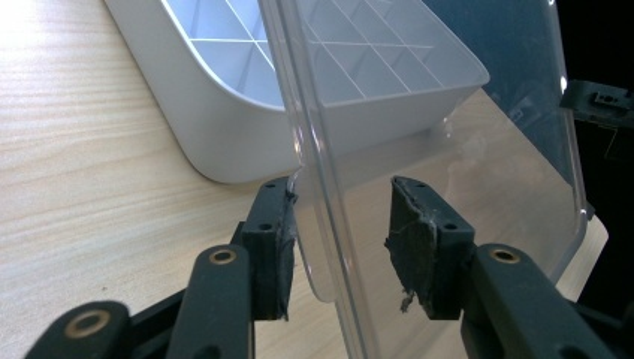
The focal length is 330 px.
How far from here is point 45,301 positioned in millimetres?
136

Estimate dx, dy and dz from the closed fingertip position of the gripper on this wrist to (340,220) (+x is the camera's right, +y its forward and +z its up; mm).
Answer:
(-3, -22, -4)

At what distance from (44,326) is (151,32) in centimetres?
15.5

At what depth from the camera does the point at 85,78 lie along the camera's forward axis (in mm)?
204

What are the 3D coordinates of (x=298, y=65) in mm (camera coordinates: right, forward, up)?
(-5, 90, 32)

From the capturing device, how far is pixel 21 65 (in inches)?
7.47

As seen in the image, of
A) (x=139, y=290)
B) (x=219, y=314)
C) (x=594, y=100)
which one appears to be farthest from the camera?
(x=594, y=100)

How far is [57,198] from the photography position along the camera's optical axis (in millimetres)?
159

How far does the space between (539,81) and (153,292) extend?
1.026 feet

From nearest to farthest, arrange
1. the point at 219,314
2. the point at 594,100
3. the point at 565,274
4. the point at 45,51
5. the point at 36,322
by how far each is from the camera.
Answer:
1. the point at 219,314
2. the point at 36,322
3. the point at 45,51
4. the point at 594,100
5. the point at 565,274

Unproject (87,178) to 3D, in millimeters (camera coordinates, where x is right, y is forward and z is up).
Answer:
(-122, 171, 1)

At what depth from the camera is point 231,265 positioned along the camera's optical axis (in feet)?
0.215

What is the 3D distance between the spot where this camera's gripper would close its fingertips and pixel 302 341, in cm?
10.4

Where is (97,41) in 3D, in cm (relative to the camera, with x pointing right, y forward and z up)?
(-15.4, 22.6, 9.7)

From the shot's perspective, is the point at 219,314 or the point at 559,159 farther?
the point at 559,159

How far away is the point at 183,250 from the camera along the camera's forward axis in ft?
0.570

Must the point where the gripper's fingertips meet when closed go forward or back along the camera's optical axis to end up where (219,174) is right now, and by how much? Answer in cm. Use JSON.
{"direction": "forward", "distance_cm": 8.2}

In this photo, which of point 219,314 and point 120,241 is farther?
point 120,241

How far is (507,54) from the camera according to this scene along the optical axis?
0.784 ft

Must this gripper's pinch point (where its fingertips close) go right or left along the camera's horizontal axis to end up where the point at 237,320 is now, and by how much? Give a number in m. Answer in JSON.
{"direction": "left", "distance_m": 0.023}

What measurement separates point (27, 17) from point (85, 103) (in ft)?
0.256

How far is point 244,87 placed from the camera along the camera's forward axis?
0.754 ft

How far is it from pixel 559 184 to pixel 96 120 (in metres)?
0.350

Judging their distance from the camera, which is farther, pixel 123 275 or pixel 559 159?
pixel 559 159

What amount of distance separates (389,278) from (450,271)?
1.55 inches

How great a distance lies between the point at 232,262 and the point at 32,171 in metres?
0.158

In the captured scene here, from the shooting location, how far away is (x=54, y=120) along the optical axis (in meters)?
0.180
